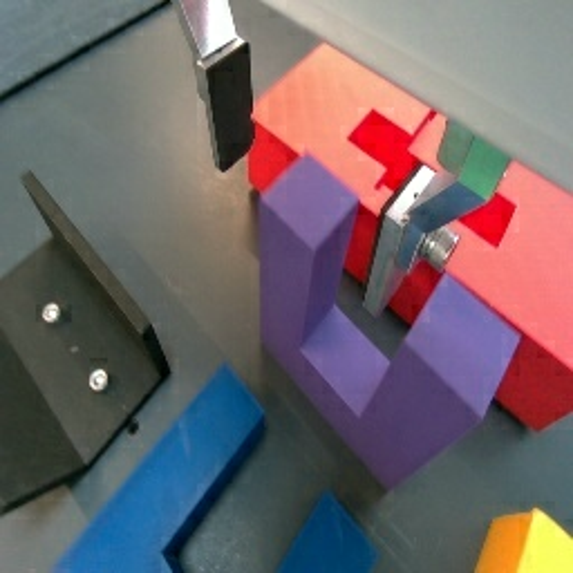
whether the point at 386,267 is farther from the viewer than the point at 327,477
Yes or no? No.
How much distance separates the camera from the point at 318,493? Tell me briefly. Roughly 18.9 cm from the viewpoint.
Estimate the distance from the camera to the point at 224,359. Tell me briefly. Looks like 21.9 cm.
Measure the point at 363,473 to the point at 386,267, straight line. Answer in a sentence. My estimate is 11.0 cm.
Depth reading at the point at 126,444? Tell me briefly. 19.5 cm from the camera.
